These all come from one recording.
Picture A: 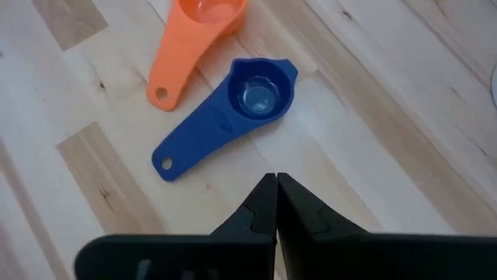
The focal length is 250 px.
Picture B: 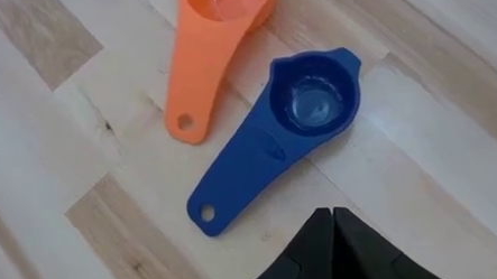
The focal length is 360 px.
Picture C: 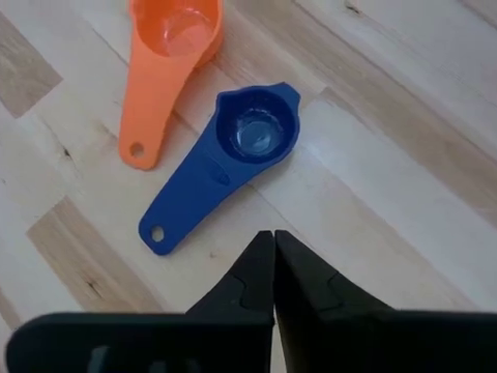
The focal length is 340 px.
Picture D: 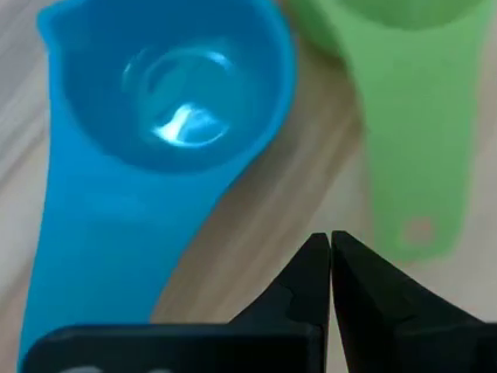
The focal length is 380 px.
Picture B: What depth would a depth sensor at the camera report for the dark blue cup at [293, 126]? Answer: Roughly 214 mm from the viewpoint.
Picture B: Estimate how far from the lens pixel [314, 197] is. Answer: Somewhere near 211 mm.
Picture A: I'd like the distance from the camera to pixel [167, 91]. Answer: 210 mm from the camera.
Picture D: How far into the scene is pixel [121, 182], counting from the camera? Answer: About 107 mm.
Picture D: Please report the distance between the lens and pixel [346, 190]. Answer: 142 mm.
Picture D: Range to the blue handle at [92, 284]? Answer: Roughly 108 mm from the viewpoint.
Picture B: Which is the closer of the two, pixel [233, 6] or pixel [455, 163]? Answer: Going with pixel [455, 163].
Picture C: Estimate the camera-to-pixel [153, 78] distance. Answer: Somewhere near 213 mm.
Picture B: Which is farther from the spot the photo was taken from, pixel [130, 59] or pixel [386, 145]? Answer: Farther: pixel [130, 59]
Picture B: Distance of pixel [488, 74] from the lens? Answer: Its depth is about 208 mm.
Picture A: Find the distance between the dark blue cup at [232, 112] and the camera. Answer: I'd say 191 mm.
